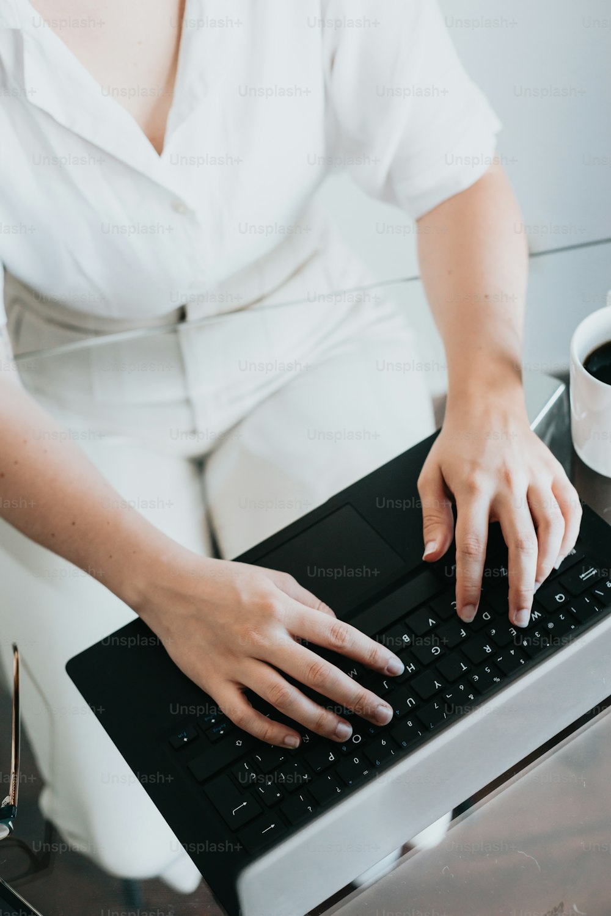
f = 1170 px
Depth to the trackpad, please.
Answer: about 777mm
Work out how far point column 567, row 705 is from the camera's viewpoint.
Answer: about 719mm
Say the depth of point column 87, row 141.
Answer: about 796mm
